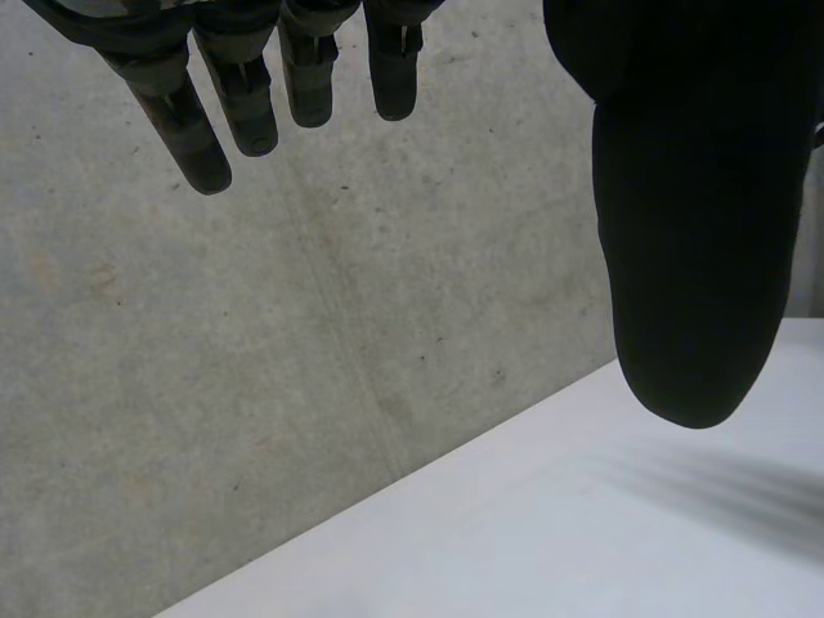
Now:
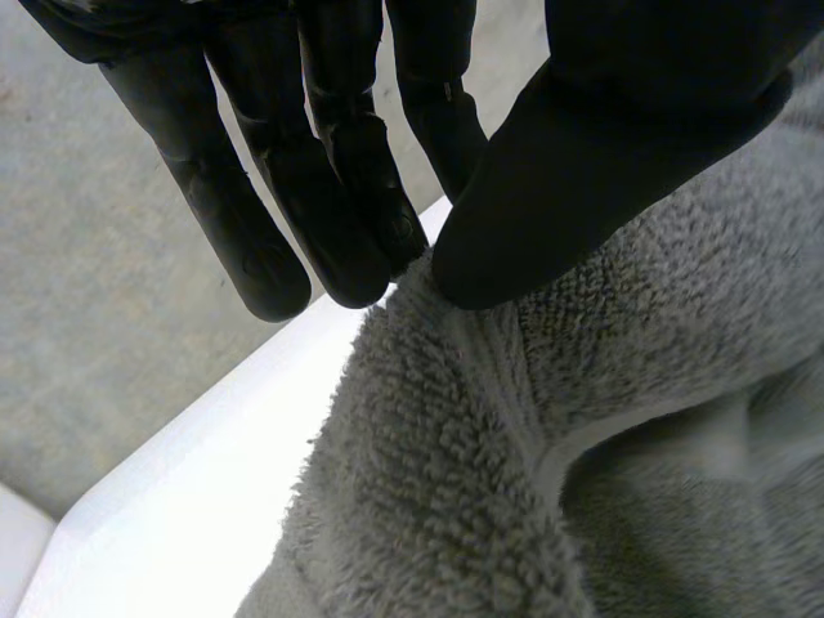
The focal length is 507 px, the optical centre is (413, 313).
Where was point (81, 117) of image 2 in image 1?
[164, 310]
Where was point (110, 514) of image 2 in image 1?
out of view
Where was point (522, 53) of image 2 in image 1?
[563, 326]
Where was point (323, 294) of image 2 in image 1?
[331, 518]
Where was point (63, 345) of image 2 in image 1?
[53, 523]
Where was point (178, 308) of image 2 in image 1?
[183, 504]
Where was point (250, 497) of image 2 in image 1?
out of view
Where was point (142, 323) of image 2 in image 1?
[142, 514]
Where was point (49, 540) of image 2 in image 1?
out of view
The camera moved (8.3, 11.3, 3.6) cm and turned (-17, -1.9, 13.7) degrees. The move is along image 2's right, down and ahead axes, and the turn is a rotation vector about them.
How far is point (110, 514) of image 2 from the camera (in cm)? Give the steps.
In image 1: out of view, so can't triangulate
Depth by eye ≈ 55.3 cm
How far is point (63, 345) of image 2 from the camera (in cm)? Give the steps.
In image 1: (53, 523)
Lens distortion: small
Corrected for the turn = (53, 523) rotated by (17, 1.9, -13.7) degrees = (145, 427)
Disparity in x = 145 - 63 = 82 px
Pixels from centre = 145 - 413 = -268 px
Depth = (focal length × move right - pixels from centre × move ahead) / disparity = (507 × 8.3 - (-268) × 3.6) / 82 = (4208.1 - (-964.8)) / 82 = 5172.9 / 82 = 63.1 cm
